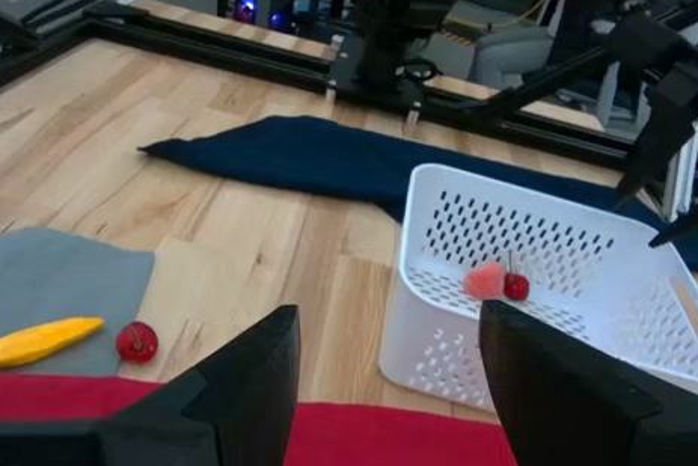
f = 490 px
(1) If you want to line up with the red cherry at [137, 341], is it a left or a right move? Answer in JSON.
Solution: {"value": "left"}
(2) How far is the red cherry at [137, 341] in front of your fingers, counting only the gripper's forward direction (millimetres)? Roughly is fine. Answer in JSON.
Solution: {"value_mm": 145}
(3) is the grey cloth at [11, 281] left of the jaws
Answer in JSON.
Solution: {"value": true}
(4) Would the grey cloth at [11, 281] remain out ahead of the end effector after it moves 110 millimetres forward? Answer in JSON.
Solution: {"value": true}
